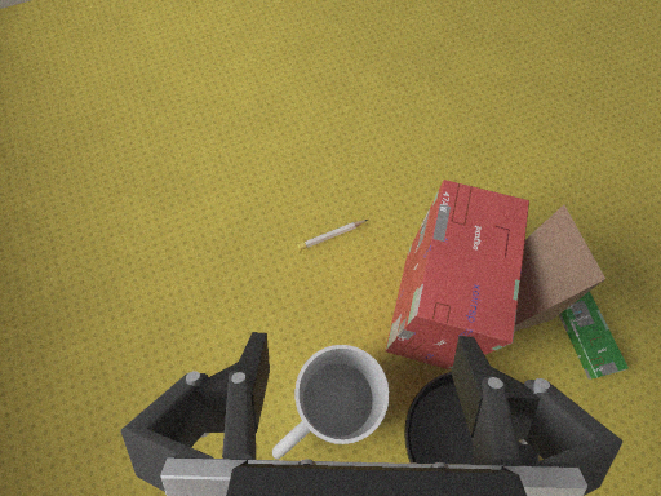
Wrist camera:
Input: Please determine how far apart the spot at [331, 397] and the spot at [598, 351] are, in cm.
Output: 27
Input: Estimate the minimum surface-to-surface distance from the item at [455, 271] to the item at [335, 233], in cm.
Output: 6
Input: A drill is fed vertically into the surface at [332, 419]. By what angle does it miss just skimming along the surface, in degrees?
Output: 90
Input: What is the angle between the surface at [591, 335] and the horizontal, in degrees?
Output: 0
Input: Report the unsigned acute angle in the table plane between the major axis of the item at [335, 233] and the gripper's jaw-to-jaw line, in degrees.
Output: 25
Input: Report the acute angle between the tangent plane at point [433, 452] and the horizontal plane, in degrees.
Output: 0
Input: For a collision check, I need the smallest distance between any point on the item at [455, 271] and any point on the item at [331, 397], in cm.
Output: 3
